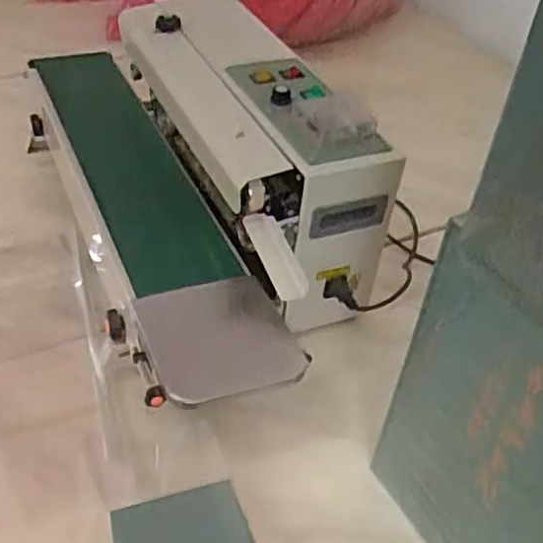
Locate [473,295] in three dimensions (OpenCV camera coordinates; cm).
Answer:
(16.5, 2.0, 59.8)

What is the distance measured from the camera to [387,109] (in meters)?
1.387

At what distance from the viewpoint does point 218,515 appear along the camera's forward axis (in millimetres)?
491

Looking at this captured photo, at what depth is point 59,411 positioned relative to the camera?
83.7 centimetres

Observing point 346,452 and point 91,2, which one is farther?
point 91,2

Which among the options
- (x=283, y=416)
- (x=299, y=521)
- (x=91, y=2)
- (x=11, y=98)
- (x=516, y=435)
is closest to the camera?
(x=516, y=435)

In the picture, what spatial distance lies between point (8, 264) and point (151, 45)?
1.243 feet

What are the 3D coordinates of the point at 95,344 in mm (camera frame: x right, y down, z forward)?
(-233, 97, 924)

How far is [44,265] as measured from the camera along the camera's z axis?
0.990 metres

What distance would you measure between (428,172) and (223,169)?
56.4cm

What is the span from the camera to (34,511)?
2.414ft

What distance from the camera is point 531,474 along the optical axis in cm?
59.4

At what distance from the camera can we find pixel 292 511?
764mm

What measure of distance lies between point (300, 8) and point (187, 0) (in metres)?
0.383

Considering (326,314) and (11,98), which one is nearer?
(326,314)

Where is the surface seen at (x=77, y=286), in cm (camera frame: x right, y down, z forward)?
(-26.6, 2.0, 95.7)

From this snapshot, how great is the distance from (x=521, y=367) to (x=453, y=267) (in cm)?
9.6

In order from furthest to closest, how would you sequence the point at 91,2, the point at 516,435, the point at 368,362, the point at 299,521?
1. the point at 91,2
2. the point at 368,362
3. the point at 299,521
4. the point at 516,435

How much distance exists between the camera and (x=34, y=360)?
0.882 meters

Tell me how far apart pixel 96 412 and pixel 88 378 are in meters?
0.053

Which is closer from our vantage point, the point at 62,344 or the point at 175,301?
the point at 175,301

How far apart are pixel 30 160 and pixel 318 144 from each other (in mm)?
534

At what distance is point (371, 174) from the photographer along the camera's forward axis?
826mm
